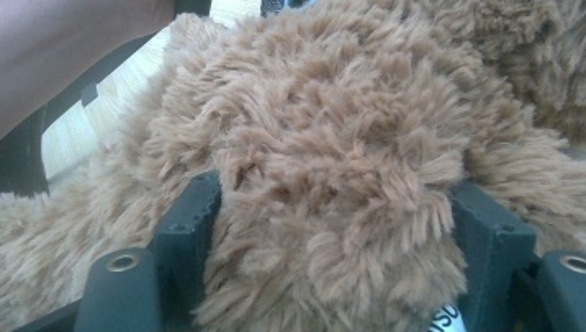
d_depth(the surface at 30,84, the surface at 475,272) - 14.3 centimeters.
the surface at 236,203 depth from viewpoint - 8.1 centimeters.
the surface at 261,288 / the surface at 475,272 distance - 4.5 centimeters.
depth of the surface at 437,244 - 7.6 centimeters.
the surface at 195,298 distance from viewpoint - 7.4 centimeters.
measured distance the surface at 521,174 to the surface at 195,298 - 8.5 centimeters.
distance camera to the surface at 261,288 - 7.5 centimeters.
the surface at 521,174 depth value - 9.0 centimeters.
